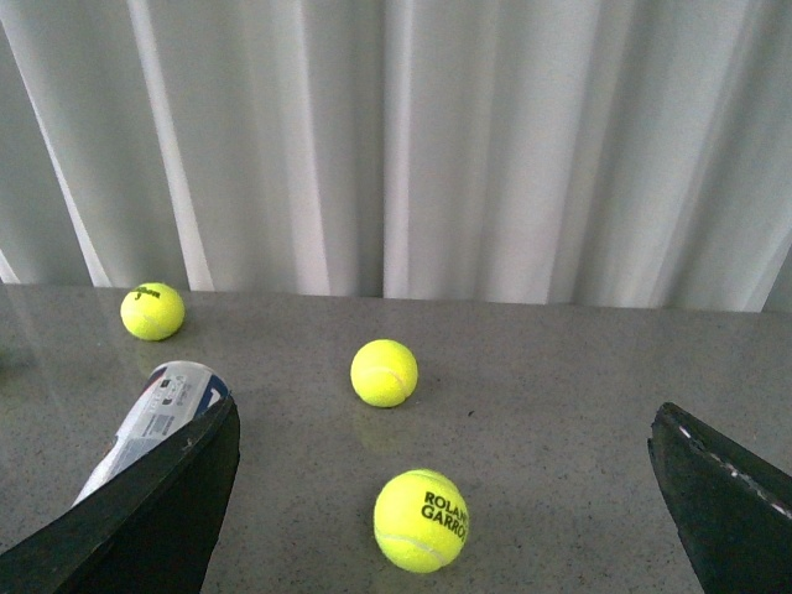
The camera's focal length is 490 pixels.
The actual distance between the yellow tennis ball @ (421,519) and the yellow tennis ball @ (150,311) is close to 16 in.
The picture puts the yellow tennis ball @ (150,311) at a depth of 22 in.
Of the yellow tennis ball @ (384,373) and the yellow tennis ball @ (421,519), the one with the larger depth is the yellow tennis ball @ (384,373).
